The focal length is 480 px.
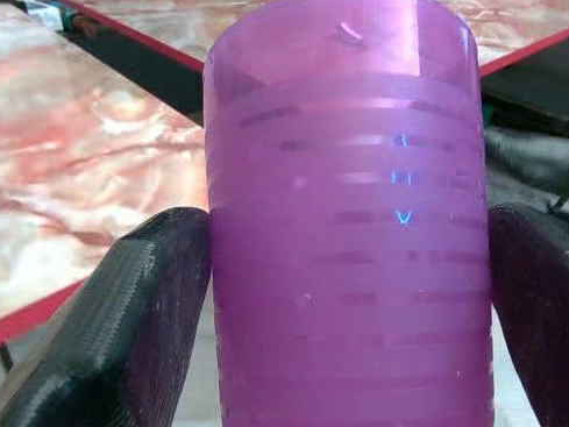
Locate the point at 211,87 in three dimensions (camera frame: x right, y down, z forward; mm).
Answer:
(-15, -27, 100)

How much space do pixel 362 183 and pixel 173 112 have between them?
1.455ft

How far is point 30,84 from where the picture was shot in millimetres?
591

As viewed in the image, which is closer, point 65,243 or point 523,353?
point 523,353

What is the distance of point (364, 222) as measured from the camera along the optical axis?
80 millimetres

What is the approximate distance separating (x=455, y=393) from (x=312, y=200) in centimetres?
4.1

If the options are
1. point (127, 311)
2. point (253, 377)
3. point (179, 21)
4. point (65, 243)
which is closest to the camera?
point (127, 311)

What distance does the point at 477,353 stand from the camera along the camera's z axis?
0.276 ft

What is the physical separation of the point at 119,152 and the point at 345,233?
1.275 feet

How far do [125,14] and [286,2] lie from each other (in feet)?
2.869

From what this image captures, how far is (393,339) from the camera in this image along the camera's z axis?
7.9 centimetres

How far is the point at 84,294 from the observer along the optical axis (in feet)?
0.216

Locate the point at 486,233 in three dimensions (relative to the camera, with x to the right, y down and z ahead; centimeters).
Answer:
(3.9, 0.4, 9.1)

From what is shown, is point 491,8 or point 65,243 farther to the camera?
point 491,8

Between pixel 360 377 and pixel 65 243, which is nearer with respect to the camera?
pixel 360 377

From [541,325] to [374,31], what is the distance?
0.058m

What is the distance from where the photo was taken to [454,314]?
0.266ft

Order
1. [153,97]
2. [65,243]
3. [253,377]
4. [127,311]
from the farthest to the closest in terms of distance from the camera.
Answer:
[153,97], [65,243], [253,377], [127,311]

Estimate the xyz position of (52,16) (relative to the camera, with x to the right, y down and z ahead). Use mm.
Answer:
(-477, -407, 991)

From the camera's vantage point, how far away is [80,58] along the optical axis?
2.189 feet

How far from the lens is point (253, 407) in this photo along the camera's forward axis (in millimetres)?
88

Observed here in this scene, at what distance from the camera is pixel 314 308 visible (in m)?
0.081
